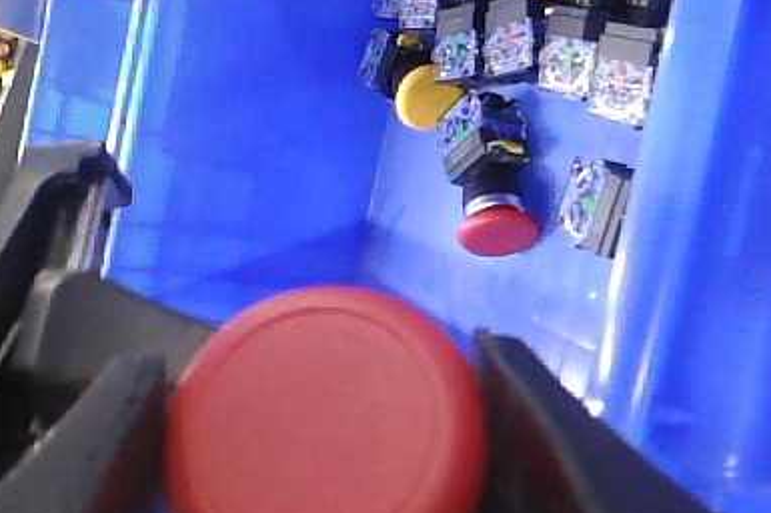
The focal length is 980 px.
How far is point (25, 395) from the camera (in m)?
0.17
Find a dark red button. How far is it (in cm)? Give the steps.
Position in the image: (327, 443)
Edge pixels: (167, 454), (483, 454)
Span in the image = 483 - 167 = 316 px
Real span ≈ 3.3 cm
Depth = focal length * real span / span in the image = 980 * 3.3 / 316 = 10.2 cm
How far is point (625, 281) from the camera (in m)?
0.19
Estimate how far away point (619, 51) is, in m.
0.38
